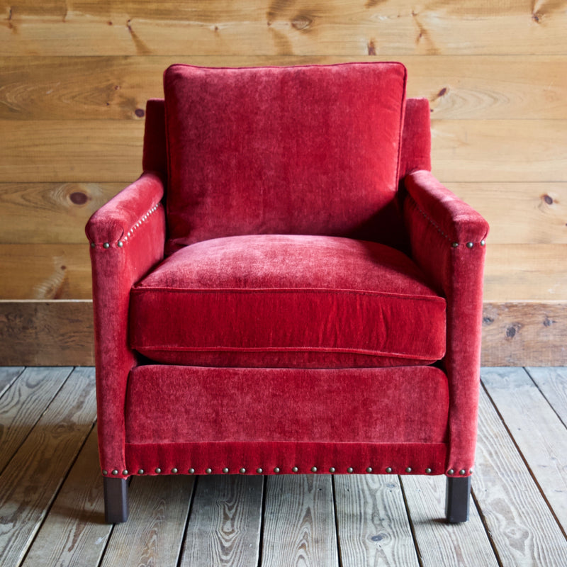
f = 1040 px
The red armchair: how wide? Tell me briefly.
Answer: The red armchair: about 0.76m.
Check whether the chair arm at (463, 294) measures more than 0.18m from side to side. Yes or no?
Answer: no
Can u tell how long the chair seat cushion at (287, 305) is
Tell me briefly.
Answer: I make the chair seat cushion at (287, 305) about 0.60m.
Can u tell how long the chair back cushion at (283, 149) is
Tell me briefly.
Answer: Maybe 0.54m.
